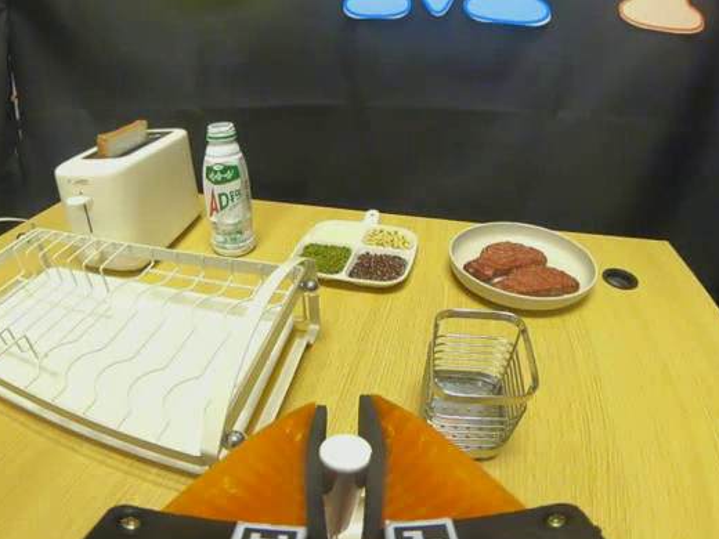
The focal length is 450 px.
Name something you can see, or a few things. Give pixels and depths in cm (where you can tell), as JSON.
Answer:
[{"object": "wooden table", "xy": [668, 431], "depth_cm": 30.6}, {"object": "white dish rack", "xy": [116, 336], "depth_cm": 43.0}, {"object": "small bottle", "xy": [227, 188], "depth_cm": 55.7}, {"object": "orange plate", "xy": [437, 473]}, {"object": "white toaster", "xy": [129, 188], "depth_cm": 50.2}, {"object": "white spoon", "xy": [344, 459]}]

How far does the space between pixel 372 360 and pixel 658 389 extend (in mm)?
288

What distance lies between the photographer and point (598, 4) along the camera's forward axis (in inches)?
21.82

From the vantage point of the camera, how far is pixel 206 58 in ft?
2.345

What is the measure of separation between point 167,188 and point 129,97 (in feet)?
1.179

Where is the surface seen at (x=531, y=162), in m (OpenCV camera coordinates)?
(0.303, -0.209, 0.733)

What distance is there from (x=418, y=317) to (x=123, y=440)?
1.081 feet

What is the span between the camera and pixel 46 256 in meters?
0.532

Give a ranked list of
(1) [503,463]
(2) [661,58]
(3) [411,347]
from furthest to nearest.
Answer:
(2) [661,58]
(3) [411,347]
(1) [503,463]

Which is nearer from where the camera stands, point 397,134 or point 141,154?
point 141,154

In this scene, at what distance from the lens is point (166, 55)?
0.712m

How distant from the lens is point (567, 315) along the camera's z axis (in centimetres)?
49.0

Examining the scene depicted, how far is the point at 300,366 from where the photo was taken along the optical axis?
0.415 meters

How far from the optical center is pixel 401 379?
1.317ft

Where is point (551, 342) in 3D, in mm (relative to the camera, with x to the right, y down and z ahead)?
(202, 92, 446)

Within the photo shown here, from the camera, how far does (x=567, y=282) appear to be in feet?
1.730

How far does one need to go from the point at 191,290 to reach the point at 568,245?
512mm

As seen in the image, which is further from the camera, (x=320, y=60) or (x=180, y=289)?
(x=320, y=60)
